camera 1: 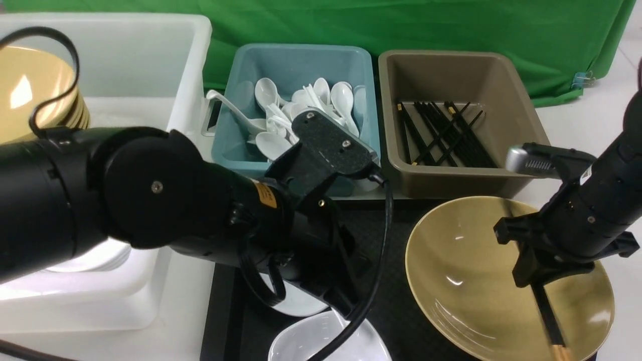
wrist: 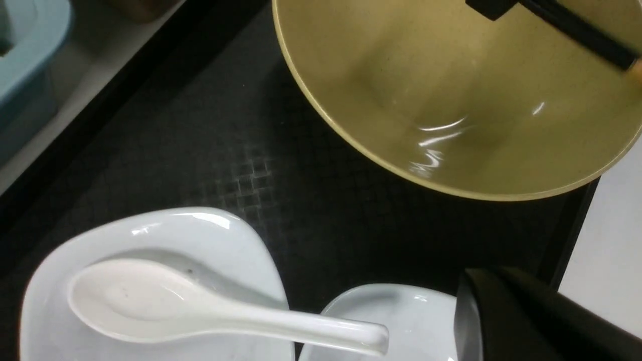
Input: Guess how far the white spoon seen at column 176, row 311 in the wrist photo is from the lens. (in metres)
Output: approximately 0.248 m
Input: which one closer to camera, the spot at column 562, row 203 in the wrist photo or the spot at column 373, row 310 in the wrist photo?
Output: the spot at column 373, row 310 in the wrist photo
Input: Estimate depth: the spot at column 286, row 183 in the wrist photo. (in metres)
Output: approximately 0.287 m
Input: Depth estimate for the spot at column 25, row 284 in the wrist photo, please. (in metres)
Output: approximately 0.250 m
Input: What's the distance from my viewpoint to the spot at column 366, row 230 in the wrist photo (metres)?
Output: approximately 0.283 m
